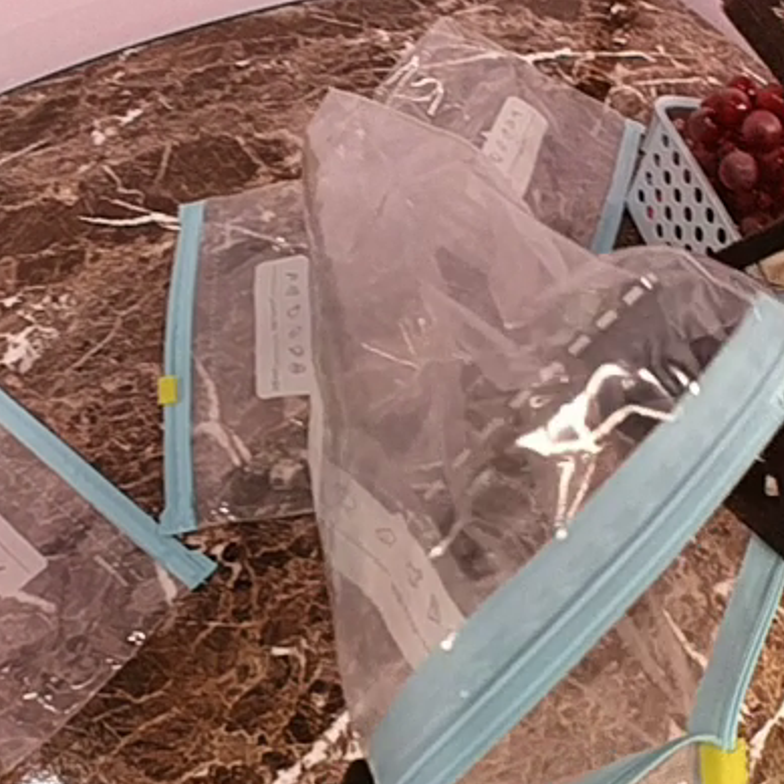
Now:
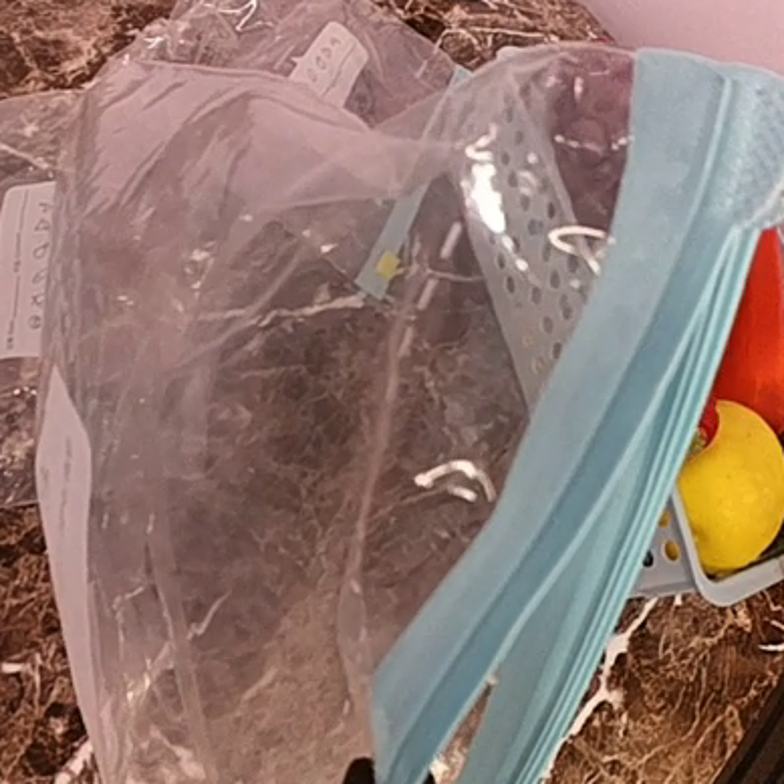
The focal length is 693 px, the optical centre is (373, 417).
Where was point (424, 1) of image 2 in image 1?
[588, 64]
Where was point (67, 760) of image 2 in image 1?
[325, 730]
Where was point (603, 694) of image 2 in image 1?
out of view
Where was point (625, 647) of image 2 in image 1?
out of view
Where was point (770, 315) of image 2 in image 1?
out of view
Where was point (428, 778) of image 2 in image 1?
on the gripper
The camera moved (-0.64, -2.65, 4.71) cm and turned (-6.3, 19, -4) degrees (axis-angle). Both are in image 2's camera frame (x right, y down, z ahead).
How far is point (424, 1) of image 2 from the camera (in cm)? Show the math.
In image 1: (588, 64)
Lens distortion: too large to triangulate
Depth ≈ 45.9 cm
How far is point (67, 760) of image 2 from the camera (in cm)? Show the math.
In image 1: (325, 730)
Lens distortion: too large to triangulate
Depth ≈ 20.9 cm
